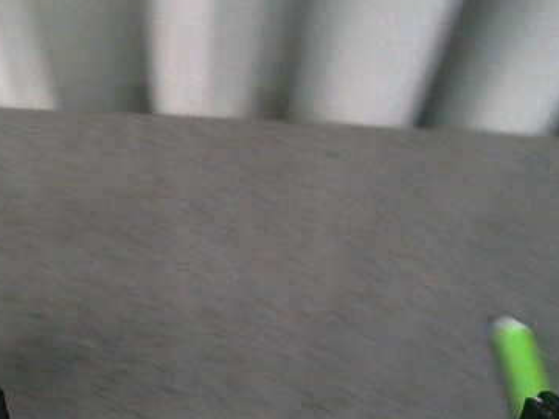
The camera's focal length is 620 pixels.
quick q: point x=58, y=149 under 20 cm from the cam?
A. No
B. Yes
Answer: A
